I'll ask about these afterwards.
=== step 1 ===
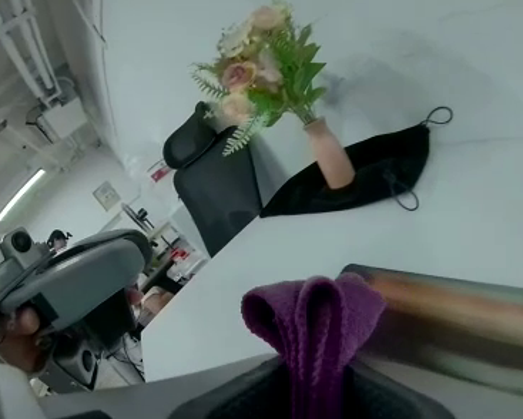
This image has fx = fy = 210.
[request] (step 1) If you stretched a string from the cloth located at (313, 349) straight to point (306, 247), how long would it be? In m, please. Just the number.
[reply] 0.221
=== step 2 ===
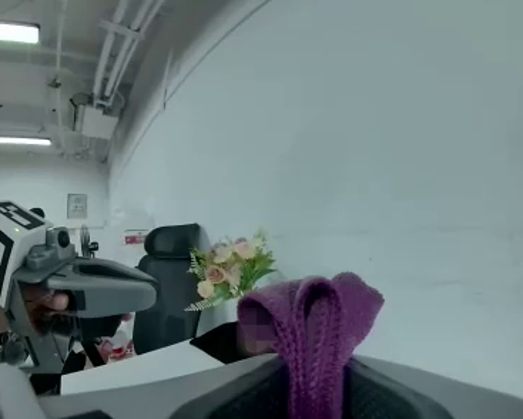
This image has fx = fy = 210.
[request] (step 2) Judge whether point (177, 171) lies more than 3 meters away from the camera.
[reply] No.
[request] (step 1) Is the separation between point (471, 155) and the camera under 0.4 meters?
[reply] Yes.
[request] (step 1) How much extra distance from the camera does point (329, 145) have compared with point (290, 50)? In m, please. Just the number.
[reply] 0.098
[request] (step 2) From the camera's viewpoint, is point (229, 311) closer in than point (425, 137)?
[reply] No.
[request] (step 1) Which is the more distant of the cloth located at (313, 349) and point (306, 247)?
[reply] point (306, 247)
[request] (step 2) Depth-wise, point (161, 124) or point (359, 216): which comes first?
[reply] point (359, 216)
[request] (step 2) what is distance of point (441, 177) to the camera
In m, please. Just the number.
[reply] 0.321
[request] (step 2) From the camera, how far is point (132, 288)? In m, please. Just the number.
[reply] 0.187
